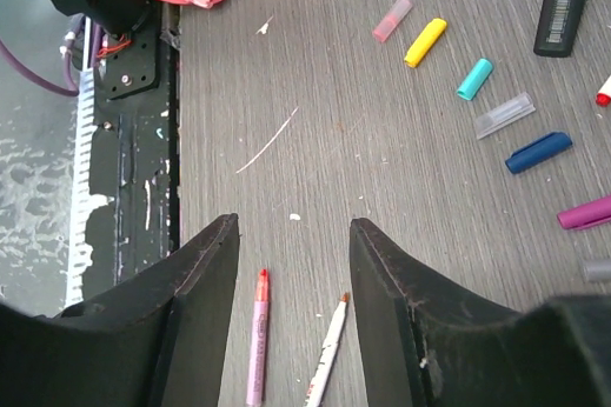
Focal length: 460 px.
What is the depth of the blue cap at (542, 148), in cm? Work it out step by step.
True span ≈ 4.2 cm
Edge pixels: (508, 166), (568, 136)
Apparent span = sqrt((568 - 508)^2 + (166 - 136)^2) = 67 px
Distance from the camera = focal length * true span / apparent span = 460 * 4.2 / 67 = 28.8 cm
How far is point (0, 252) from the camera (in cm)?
51.2
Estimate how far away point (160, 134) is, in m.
0.46
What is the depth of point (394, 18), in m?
0.38
